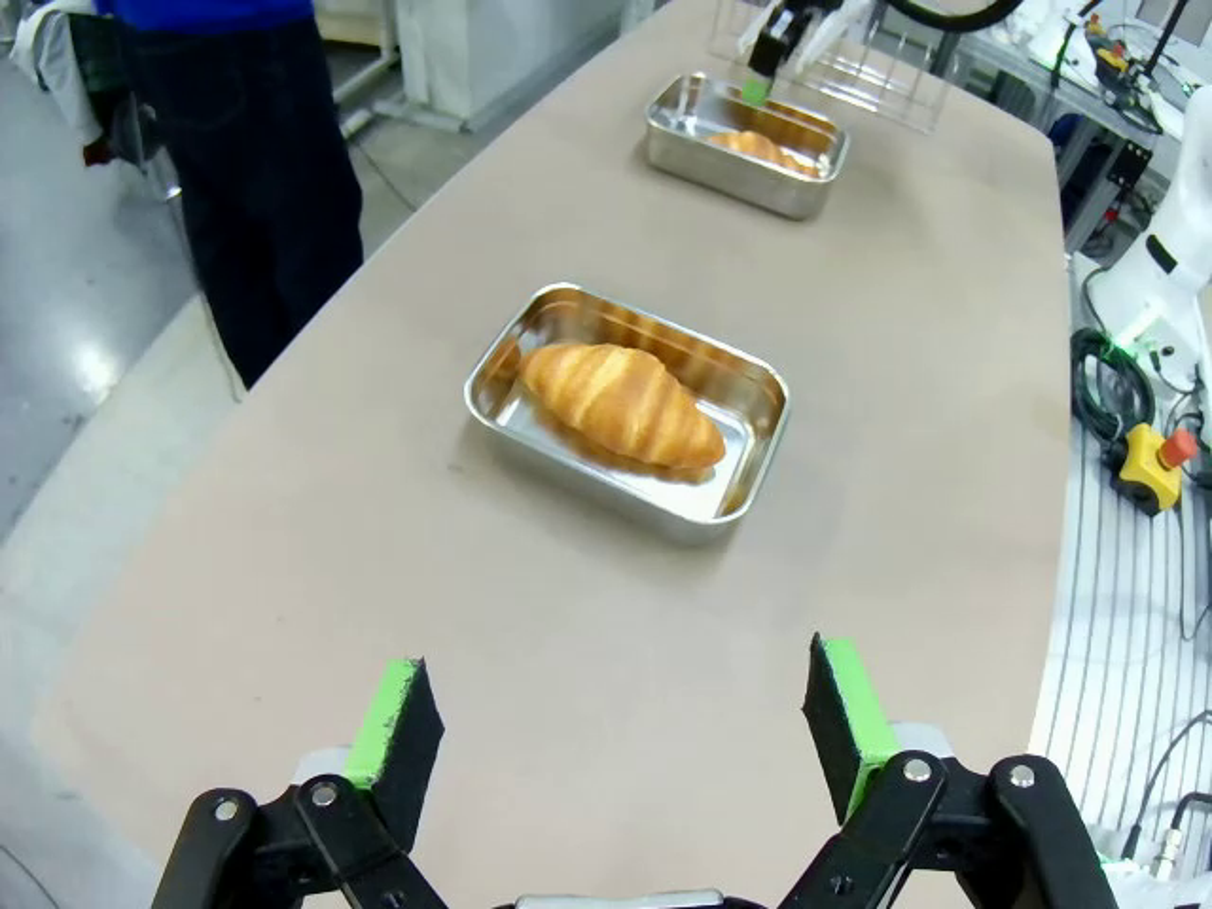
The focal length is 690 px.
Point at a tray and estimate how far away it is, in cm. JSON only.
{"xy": [739, 389], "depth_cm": 45.2}
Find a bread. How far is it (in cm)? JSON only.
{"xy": [612, 392], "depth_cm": 42.9}
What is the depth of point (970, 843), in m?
0.086
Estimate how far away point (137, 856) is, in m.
0.918
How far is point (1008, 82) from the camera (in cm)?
178.2
